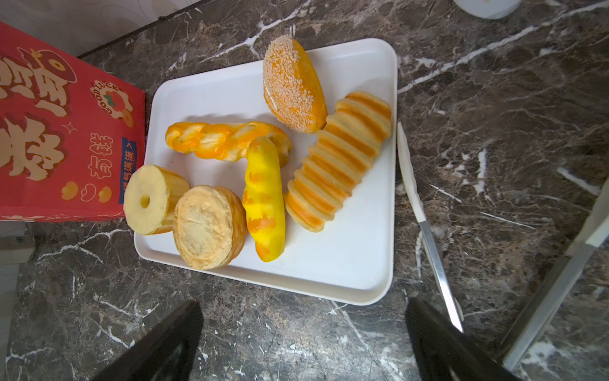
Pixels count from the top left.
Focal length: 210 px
[request] To wedge a folded napkin into the gap between the ridged loaf located at (339, 158) and the twisted braid, which side of the twisted braid should it go against, from the camera's view: left or right?
[reply] Right
[request] If a spotlight sweeping sideways lit the twisted braid first and then the ridged loaf located at (339, 158), which way was it moving, right or left?
[reply] Right
[request] If this photo were rotated 180 degrees, which would then sit nearer the bottom edge, the ridged loaf located at (339, 158) or the speckled bun?
[reply] The speckled bun
